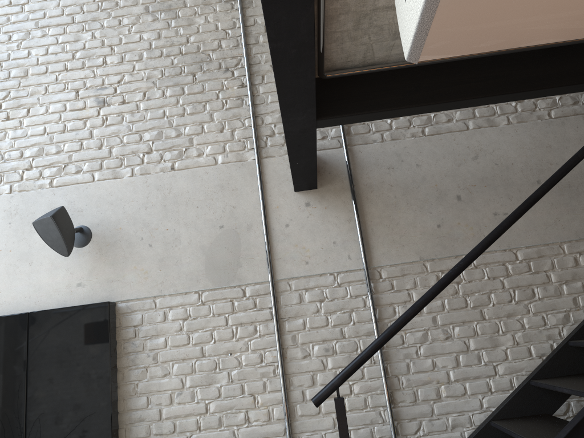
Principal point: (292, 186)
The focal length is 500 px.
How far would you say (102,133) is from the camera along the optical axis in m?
3.38

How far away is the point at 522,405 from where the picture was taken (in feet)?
8.44

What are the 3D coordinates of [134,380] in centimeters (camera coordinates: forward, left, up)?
(292, 91, -112)

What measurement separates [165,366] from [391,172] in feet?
5.90

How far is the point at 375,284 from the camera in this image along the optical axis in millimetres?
3000

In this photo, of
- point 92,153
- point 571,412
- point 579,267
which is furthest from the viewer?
point 92,153

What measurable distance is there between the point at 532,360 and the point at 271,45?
2363 millimetres

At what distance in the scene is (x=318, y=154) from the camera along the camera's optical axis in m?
3.25

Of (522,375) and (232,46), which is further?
(232,46)

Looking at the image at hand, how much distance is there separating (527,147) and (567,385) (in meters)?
1.49

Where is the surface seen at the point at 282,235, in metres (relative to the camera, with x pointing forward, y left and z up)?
(3.11, 0.06, -0.31)

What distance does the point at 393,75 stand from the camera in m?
2.24

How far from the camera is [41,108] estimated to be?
136 inches

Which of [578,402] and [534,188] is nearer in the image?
[578,402]

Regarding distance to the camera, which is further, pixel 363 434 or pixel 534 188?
pixel 534 188

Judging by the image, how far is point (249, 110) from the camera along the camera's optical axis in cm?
337

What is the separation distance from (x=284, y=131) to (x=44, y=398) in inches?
81.0

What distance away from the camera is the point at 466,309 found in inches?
116

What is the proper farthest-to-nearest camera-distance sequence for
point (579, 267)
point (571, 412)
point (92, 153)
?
point (92, 153) → point (579, 267) → point (571, 412)

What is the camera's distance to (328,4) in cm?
178

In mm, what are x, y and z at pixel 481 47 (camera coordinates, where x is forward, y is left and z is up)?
(505, -190, 139)

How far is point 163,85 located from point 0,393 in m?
2.10

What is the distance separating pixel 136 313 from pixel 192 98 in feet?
4.72
